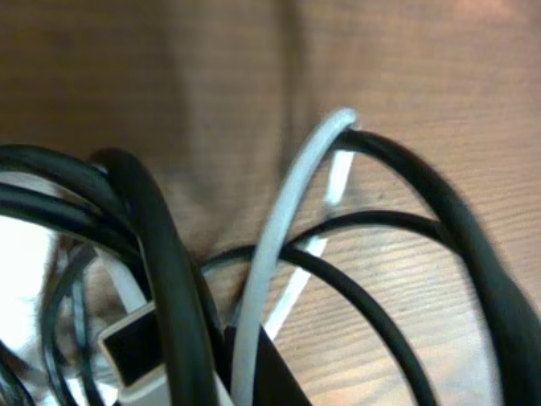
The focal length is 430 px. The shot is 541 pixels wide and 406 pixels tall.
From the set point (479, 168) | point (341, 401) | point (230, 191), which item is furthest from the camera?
point (341, 401)

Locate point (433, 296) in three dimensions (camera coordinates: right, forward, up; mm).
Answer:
(80, 228, -47)

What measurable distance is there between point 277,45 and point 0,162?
73 mm

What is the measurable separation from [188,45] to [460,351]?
0.851 ft

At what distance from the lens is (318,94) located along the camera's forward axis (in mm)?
129

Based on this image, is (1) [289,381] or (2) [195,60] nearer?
(1) [289,381]

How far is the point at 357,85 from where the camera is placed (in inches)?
5.34

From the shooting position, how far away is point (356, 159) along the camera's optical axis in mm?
151

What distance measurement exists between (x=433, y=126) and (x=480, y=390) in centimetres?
25.9

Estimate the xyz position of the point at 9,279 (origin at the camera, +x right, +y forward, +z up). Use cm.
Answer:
(-6.5, 10.0, -1.9)

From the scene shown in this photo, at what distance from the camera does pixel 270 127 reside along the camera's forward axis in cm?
12.5

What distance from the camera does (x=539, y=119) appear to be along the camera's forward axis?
0.664 feet

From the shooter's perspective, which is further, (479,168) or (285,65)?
(479,168)

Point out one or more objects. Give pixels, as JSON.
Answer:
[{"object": "white cord", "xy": [281, 206]}]

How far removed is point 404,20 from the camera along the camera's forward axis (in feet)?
0.44

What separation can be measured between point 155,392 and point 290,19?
94 mm

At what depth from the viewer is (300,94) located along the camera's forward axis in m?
0.12

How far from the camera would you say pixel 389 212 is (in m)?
0.16
